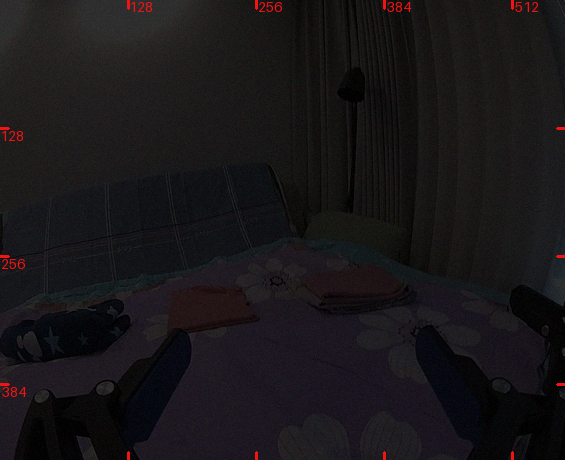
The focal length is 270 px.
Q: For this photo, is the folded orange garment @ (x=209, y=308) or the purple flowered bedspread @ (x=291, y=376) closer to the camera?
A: The purple flowered bedspread
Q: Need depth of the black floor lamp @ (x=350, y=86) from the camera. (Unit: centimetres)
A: 104.1cm
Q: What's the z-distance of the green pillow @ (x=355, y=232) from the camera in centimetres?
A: 116.7cm
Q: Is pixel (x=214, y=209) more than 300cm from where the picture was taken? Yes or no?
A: No
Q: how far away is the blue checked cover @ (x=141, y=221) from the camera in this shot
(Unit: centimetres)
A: 107.6cm
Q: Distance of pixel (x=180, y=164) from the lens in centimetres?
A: 140.1cm
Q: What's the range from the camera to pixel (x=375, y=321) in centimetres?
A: 47.1cm
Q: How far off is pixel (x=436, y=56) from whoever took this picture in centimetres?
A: 89.1cm
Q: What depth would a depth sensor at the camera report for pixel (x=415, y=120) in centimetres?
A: 106.8cm
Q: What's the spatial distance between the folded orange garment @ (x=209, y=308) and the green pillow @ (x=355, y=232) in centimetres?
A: 76.8cm
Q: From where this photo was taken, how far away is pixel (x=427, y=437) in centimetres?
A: 22.2cm
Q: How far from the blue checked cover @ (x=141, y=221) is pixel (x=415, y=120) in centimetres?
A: 129.8cm
